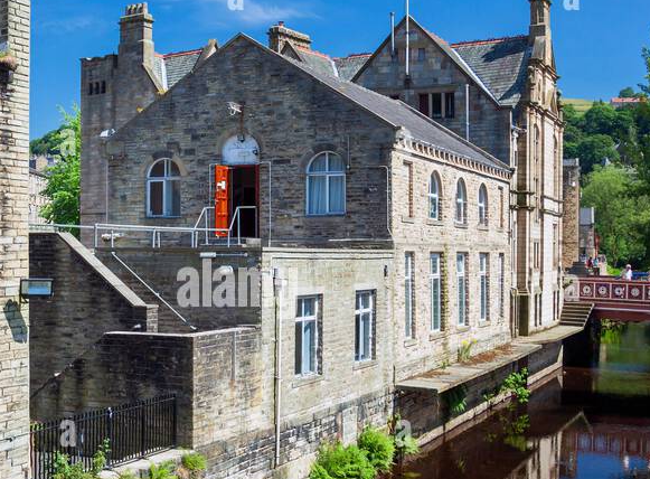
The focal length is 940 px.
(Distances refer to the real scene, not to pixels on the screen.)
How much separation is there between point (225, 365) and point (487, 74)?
26.7 meters

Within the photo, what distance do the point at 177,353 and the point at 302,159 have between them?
40.0 feet

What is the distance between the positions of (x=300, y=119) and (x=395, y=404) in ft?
27.5

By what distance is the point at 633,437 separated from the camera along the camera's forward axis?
2907 centimetres

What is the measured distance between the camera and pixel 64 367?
56.7 ft

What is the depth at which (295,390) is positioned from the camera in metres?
19.2

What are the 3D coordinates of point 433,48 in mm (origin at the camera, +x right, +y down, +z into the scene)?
(4109, -7297, 38002)

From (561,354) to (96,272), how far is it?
101 feet

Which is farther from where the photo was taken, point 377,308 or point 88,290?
point 377,308

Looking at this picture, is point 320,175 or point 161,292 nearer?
point 161,292

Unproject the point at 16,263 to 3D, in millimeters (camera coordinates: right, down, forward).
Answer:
(-3779, 284, 11247)

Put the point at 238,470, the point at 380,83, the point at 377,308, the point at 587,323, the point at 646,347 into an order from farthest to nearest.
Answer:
the point at 646,347 > the point at 587,323 > the point at 380,83 > the point at 377,308 > the point at 238,470

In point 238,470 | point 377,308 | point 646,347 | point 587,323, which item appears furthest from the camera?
point 646,347

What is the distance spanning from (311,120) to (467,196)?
7802mm

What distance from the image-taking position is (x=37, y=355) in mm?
17760

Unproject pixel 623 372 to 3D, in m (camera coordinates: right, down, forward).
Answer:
(13.57, 6.13, 44.00)

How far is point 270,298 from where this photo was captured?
18.4m

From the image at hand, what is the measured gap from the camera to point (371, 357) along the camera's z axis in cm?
2372

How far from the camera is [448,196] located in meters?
30.2

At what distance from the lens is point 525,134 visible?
125ft

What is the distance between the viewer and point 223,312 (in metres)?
18.8

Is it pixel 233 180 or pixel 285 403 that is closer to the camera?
pixel 285 403

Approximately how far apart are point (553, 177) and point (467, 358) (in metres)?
15.0
